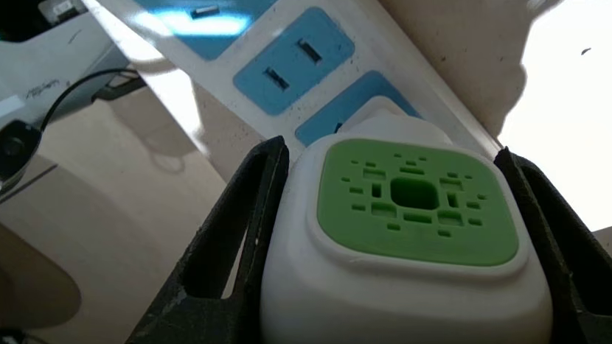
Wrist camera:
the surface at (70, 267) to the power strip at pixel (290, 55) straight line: 1205 millimetres
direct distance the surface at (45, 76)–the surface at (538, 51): 714 millimetres
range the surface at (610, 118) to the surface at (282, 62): 154 millimetres
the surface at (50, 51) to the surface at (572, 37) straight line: 704 millimetres
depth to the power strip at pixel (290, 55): 187 millimetres
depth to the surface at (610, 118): 211 millimetres
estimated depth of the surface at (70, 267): 1217 millimetres
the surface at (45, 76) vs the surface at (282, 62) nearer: The surface at (282, 62)
